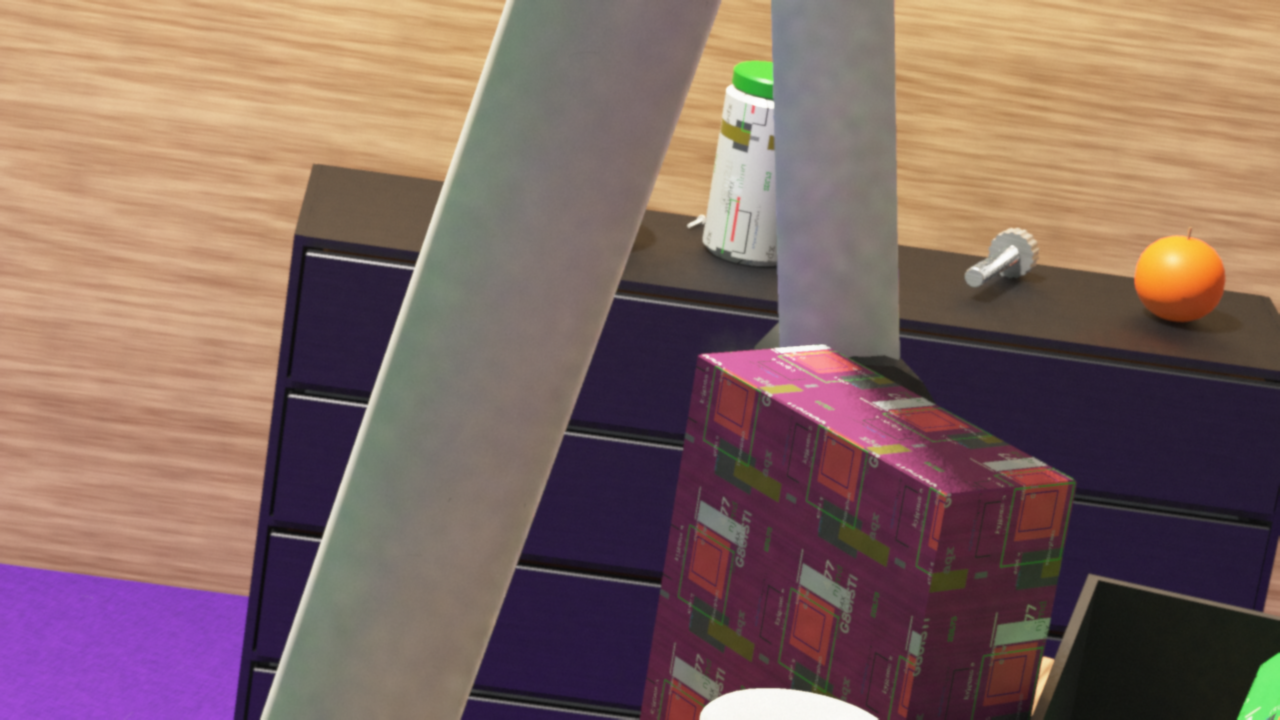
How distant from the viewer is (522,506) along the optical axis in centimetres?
108.1

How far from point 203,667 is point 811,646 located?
219.2cm

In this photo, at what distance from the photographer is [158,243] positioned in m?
3.67

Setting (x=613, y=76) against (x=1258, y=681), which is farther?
(x=1258, y=681)

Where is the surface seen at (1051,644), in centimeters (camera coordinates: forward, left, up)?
(303.5, -32.2, -22.3)

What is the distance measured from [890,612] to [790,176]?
9.34 inches

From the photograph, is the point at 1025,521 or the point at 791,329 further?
the point at 791,329

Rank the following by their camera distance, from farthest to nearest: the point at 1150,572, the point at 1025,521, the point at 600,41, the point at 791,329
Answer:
the point at 1150,572
the point at 791,329
the point at 1025,521
the point at 600,41

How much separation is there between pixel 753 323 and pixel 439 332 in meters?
1.90

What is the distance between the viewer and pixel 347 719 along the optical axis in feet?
3.59

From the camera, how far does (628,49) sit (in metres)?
1.02

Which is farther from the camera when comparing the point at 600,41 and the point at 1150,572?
the point at 1150,572

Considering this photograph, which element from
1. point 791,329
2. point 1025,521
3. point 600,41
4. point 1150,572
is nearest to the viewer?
point 600,41

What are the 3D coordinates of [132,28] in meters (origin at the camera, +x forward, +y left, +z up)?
(3.601, 0.472, 0.308)

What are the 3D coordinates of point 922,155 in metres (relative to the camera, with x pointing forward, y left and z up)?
(3.647, -0.266, 0.193)

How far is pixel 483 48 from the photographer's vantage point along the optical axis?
11.846 feet

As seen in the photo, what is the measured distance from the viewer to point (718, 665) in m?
1.51

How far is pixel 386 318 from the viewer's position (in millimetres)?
2947

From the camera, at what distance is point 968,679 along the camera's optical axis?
1.43m

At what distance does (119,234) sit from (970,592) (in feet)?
7.67

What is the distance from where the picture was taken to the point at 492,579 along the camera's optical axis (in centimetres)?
108.8

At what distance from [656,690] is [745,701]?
0.693 feet

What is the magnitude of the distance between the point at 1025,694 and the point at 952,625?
0.179 feet
